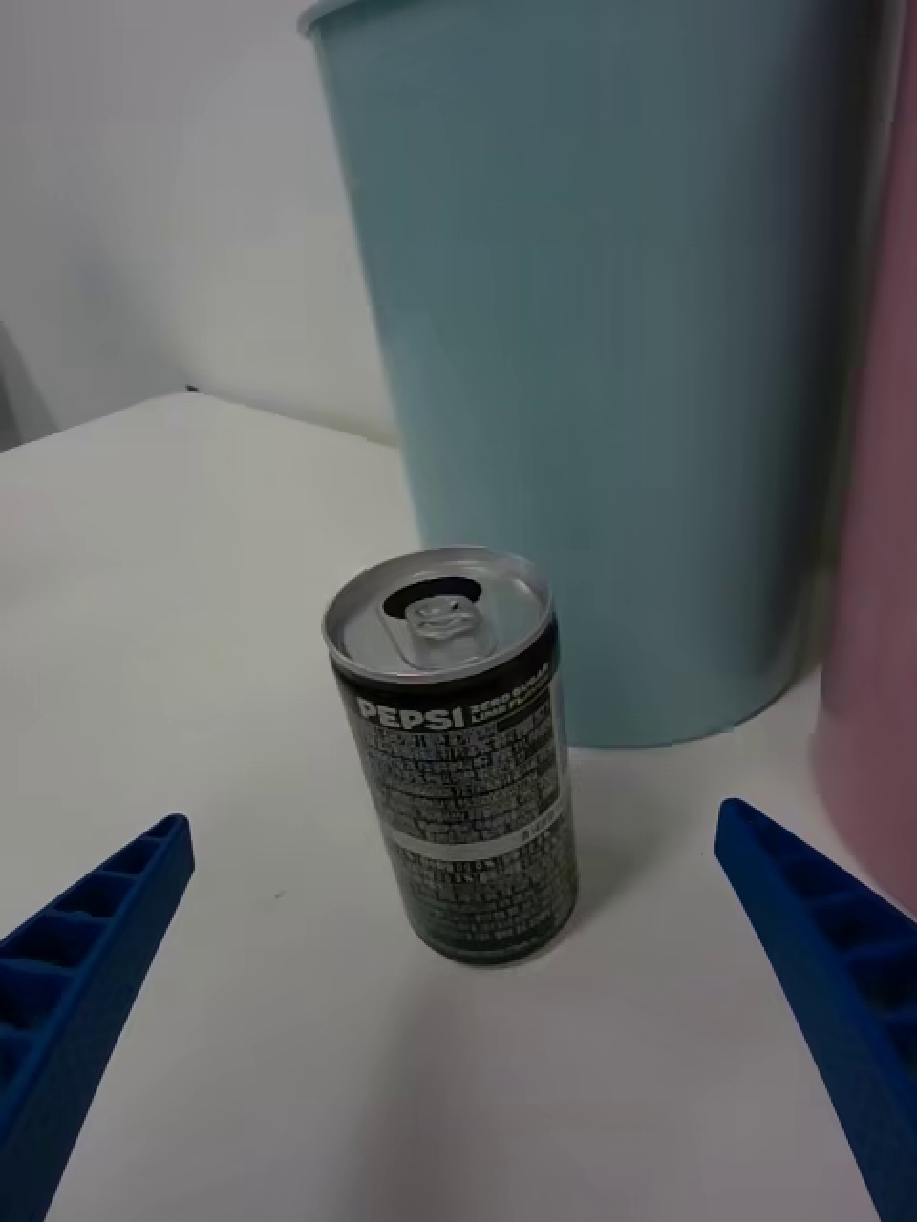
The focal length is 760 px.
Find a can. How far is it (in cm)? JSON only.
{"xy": [459, 755], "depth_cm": 15.8}
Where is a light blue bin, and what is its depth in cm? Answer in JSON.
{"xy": [612, 344], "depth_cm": 18.5}
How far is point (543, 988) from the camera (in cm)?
19.6
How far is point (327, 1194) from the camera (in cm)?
16.4
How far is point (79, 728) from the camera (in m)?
0.32
